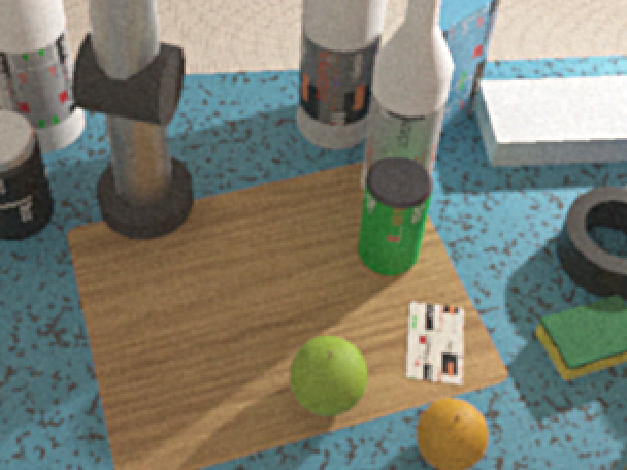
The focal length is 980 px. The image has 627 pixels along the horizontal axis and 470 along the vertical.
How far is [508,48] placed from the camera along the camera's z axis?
230.4 centimetres

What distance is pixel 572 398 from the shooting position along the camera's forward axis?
96.1 cm

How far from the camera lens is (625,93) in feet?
3.781

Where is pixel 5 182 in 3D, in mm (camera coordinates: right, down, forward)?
(-303, -52, 958)

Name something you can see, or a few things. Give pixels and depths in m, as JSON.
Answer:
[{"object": "sponge", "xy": [592, 337], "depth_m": 0.971}]

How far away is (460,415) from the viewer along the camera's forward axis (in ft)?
2.889

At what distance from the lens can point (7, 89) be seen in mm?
1040

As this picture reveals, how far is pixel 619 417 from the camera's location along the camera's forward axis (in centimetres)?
95.2

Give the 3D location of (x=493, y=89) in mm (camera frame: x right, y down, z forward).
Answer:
(212, -171, 1148)

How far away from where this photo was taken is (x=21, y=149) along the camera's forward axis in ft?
3.116

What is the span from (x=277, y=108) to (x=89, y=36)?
12.67 inches

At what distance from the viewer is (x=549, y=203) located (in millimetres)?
1103
